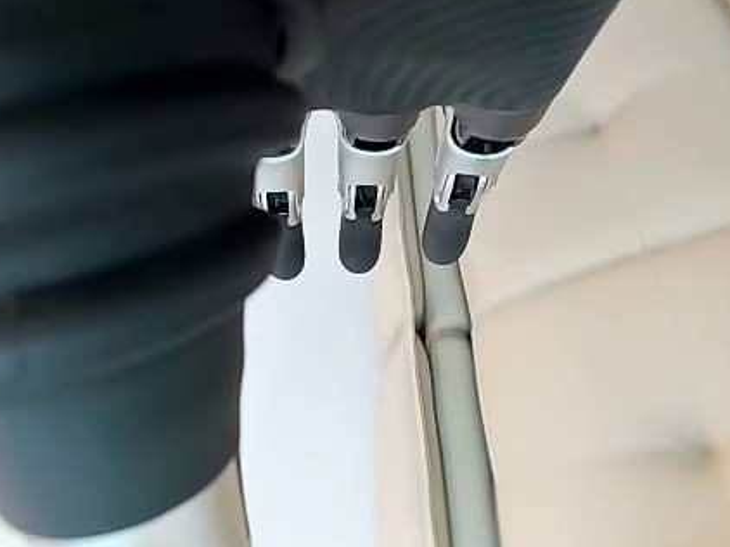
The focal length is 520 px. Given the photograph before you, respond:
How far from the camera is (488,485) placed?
0.545m

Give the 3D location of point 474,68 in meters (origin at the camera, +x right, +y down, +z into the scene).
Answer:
(0.017, -0.031, 0.084)

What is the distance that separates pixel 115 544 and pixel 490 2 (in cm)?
8.5

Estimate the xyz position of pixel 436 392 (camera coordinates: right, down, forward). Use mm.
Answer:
(89, 146, 642)

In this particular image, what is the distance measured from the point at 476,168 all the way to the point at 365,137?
0.104 ft

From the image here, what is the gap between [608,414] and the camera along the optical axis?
19.79 inches

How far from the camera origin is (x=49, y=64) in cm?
4.3

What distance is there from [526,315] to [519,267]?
0.063 metres

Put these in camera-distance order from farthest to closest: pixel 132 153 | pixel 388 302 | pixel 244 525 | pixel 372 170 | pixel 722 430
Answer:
pixel 388 302
pixel 722 430
pixel 372 170
pixel 244 525
pixel 132 153

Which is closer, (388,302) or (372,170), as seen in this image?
(372,170)

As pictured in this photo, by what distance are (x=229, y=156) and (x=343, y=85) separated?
32 millimetres

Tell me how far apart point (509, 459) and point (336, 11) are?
542 millimetres

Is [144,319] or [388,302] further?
[388,302]

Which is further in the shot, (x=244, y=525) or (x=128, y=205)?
(x=244, y=525)

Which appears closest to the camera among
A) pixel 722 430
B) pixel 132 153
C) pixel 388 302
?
pixel 132 153

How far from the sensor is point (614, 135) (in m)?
0.628

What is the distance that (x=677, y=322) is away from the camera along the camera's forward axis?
0.506 m

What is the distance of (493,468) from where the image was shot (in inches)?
21.40

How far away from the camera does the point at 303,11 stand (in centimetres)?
6.2

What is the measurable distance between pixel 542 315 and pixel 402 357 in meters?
0.182

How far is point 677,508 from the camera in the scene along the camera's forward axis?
442 mm

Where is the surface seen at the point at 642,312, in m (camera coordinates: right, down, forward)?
(0.266, 0.039, 0.527)

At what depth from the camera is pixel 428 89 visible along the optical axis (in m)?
0.087
